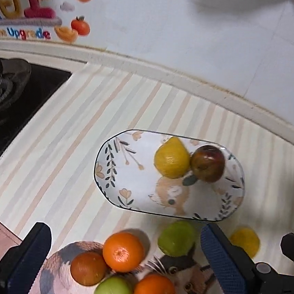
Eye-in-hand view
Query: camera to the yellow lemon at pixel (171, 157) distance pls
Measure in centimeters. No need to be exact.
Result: Approximately 34 centimeters.
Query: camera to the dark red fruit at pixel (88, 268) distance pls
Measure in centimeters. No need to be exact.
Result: Approximately 27 centimeters.
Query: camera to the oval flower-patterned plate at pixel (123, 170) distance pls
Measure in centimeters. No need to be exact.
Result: Approximately 39 centimeters.
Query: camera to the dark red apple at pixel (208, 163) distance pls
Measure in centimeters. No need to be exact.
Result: Approximately 33 centimeters.
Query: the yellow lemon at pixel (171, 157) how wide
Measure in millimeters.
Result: roughly 61 millimeters
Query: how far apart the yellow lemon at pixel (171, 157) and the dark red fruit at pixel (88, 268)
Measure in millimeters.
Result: 214 millimeters or so.
